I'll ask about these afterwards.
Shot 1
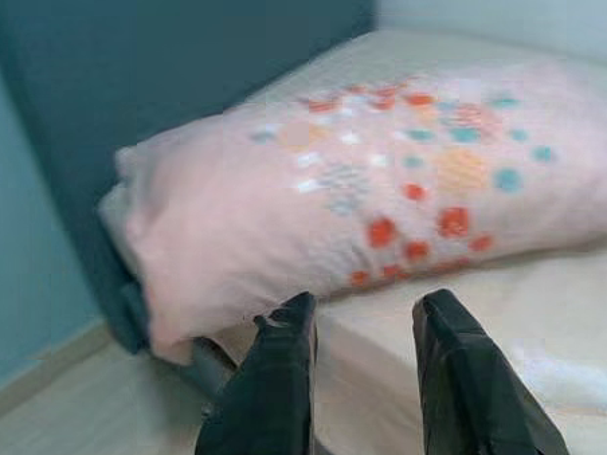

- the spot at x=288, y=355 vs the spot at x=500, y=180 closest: the spot at x=288, y=355
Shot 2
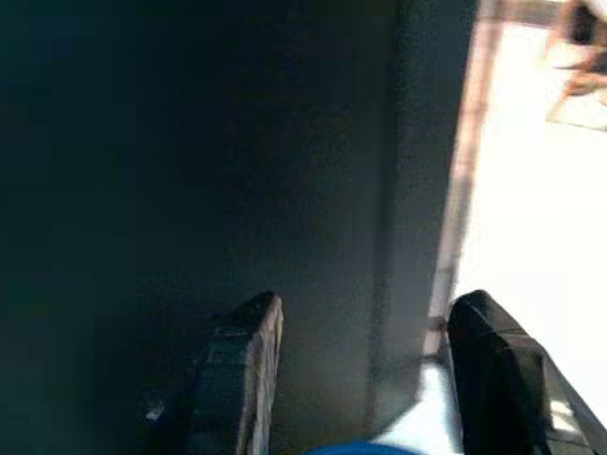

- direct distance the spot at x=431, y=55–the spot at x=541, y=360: 55 centimetres
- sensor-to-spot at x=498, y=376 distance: 8 centimetres
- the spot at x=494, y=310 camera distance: 9 centimetres
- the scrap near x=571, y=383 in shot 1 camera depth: 49 centimetres
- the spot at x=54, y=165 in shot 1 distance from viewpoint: 85 centimetres
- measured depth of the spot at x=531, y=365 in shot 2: 8 centimetres
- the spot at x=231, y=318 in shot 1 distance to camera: 56 centimetres
